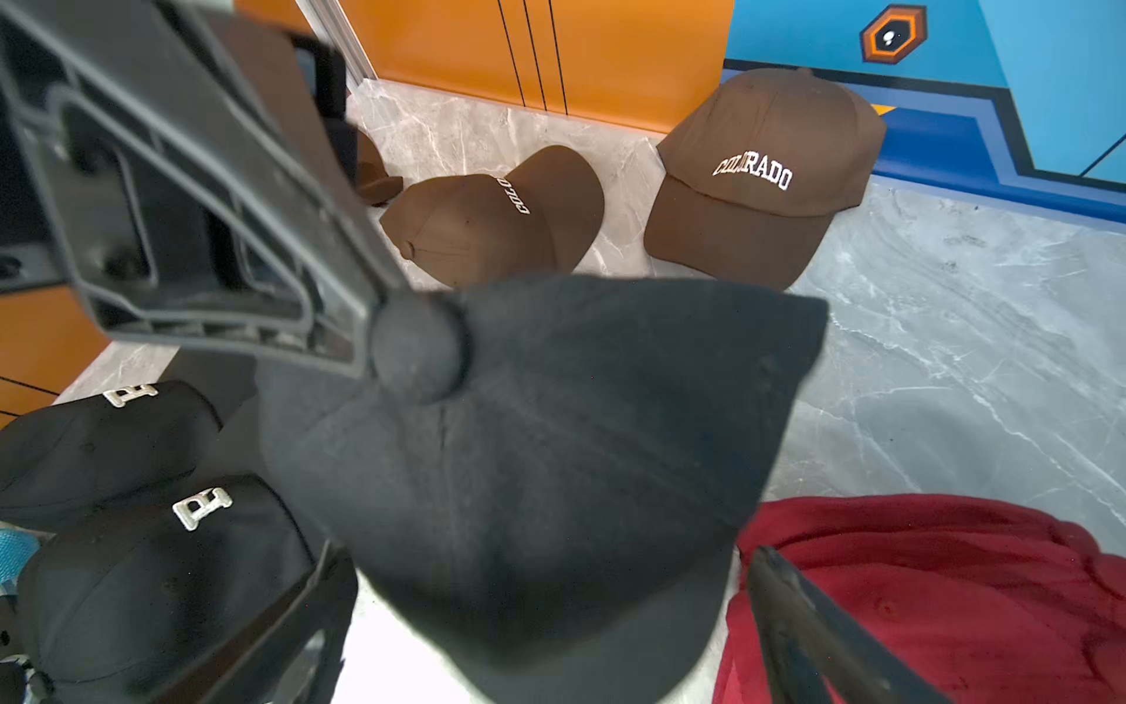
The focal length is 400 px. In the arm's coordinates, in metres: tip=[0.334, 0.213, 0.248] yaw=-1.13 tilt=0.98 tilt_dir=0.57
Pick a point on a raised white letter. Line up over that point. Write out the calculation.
Raised white letter: pixel (201, 506)
Where the gripper would land: (609, 577)
Offset right in the picture ~ -0.304 m
Offset up in the picture ~ 0.040 m
Picture right, in the arm's axes = (cos(yaw), sin(yaw)) = (cos(-1.13), sin(-1.13)) = (0.427, -0.904)
Picture up, in the arm's axes = (-sin(yaw), cos(yaw)) = (0.904, 0.427)
Move = offset right * picture right + offset up * picture up = -0.304 * (0.427, -0.904) + 0.040 * (0.904, 0.427) = (-0.094, 0.292) m
Goal = tip + move = (0.334, 0.213) + (-0.094, 0.292) = (0.240, 0.505) m
Length of the move = sqrt((-0.094)**2 + 0.292**2) = 0.307 m
Already lined up (within 0.02 m)? 0.307 >= 0.02, so no
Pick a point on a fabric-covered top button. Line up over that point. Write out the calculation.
Fabric-covered top button: pixel (418, 347)
Where the gripper would land: (609, 577)
Offset right in the picture ~ -0.009 m
Offset up in the picture ~ 0.025 m
Picture right, in the arm's axes = (cos(yaw), sin(yaw)) = (cos(-1.13), sin(-1.13)) = (0.427, -0.904)
Picture up, in the arm's axes = (-sin(yaw), cos(yaw)) = (0.904, 0.427)
Move = offset right * picture right + offset up * picture up = -0.009 * (0.427, -0.904) + 0.025 * (0.904, 0.427) = (0.019, 0.019) m
Goal = tip + move = (0.334, 0.213) + (0.019, 0.019) = (0.353, 0.232) m
Length of the move = sqrt(0.019**2 + 0.019**2) = 0.027 m
Already lined up (within 0.02 m)? 0.027 >= 0.02, so no
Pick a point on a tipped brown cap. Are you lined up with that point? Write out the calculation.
Tipped brown cap: pixel (494, 220)
Where the gripper would land: (609, 577)
Offset right in the picture ~ -0.085 m
Offset up in the picture ~ 0.270 m
Picture right, in the arm's axes = (cos(yaw), sin(yaw)) = (cos(-1.13), sin(-1.13)) = (0.427, -0.904)
Picture up, in the arm's axes = (-sin(yaw), cos(yaw)) = (0.904, 0.427)
Move = offset right * picture right + offset up * picture up = -0.085 * (0.427, -0.904) + 0.270 * (0.904, 0.427) = (0.208, 0.192) m
Goal = tip + move = (0.334, 0.213) + (0.208, 0.192) = (0.542, 0.405) m
Length of the move = sqrt(0.208**2 + 0.192**2) = 0.283 m
Lined up (within 0.02 m)? 0.283 >= 0.02, so no
